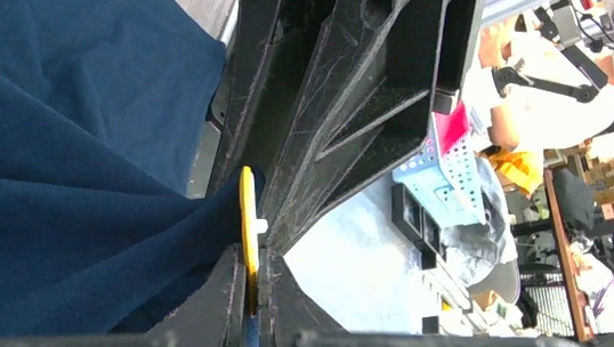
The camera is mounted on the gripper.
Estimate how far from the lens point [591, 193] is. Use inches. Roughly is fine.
about 118 in

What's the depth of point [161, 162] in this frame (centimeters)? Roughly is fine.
about 40 cm

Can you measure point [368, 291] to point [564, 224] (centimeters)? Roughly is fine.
about 247 cm

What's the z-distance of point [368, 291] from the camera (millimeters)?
about 641 mm

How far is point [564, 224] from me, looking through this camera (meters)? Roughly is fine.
about 2.75 m

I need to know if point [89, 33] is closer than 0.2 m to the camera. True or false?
false

